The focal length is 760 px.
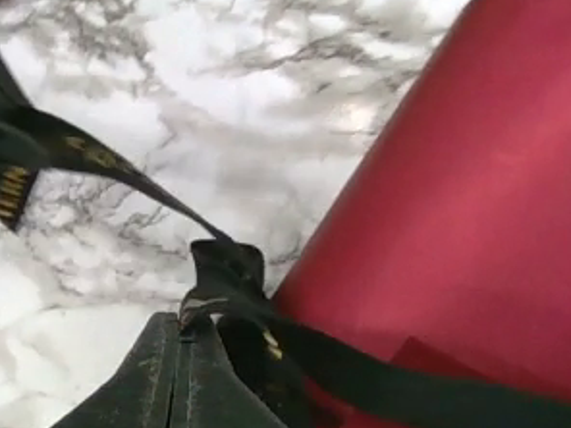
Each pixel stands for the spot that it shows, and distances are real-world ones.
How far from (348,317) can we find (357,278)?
0.043 feet

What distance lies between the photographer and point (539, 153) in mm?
221

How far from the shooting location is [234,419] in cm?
9.1

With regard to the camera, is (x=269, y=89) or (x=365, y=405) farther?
(x=269, y=89)

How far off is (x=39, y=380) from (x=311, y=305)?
19.0 cm

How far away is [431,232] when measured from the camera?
0.775 ft

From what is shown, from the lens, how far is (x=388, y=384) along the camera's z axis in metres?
0.217

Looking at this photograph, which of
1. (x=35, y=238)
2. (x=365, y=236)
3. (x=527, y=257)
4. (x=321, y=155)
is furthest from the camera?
(x=35, y=238)

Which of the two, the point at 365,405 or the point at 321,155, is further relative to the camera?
the point at 321,155

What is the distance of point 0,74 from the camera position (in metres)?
0.291

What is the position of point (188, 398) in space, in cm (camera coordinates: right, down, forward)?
(-1.3, 2.4, 9.8)

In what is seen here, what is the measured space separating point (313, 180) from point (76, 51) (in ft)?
0.642

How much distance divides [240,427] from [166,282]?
0.278 meters

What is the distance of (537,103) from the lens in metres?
0.226

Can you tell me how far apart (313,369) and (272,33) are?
21.3 cm

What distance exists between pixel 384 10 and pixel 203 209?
12.6cm

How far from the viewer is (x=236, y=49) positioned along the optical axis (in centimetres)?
39.3

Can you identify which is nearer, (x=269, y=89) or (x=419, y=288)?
(x=419, y=288)

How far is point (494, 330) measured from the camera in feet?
0.710

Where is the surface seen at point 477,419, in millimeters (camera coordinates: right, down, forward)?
(52, 57, 212)

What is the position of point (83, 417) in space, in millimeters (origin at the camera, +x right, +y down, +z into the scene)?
(-25, 25, 91)

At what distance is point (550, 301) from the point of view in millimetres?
213

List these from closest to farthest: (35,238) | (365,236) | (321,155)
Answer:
(365,236)
(321,155)
(35,238)
